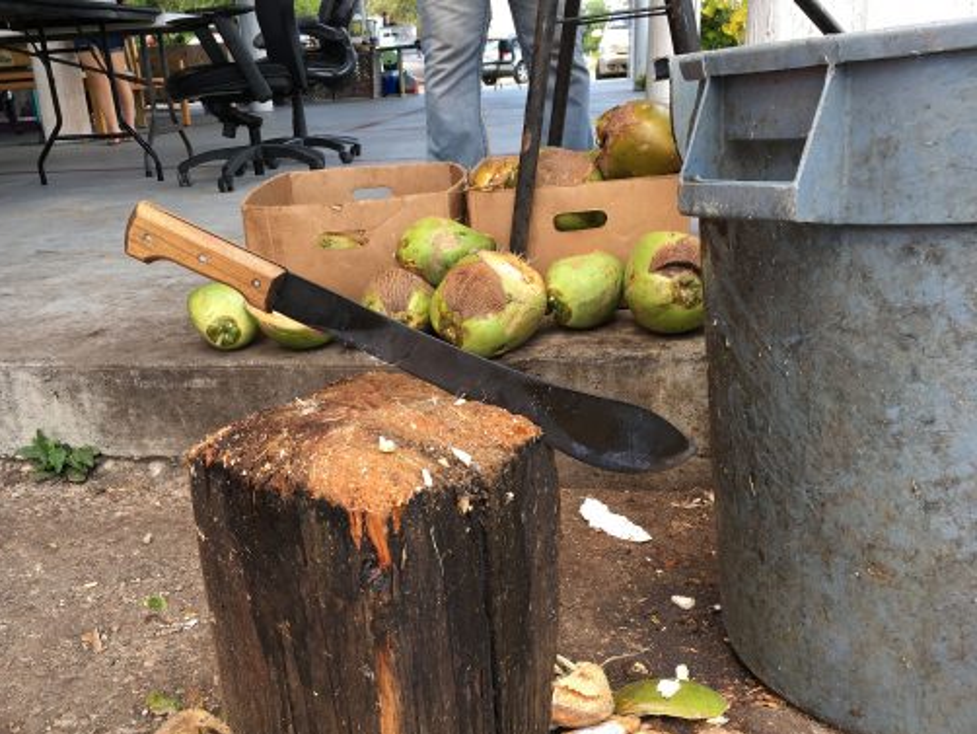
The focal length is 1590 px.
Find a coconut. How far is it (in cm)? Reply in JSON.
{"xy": [489, 304], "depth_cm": 232.8}
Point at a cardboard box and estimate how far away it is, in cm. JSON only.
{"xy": [347, 213], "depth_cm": 255.4}
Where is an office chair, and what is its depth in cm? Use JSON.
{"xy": [232, 100], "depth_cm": 504.2}
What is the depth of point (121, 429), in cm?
264.7
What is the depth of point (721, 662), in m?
2.021
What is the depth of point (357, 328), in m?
1.727
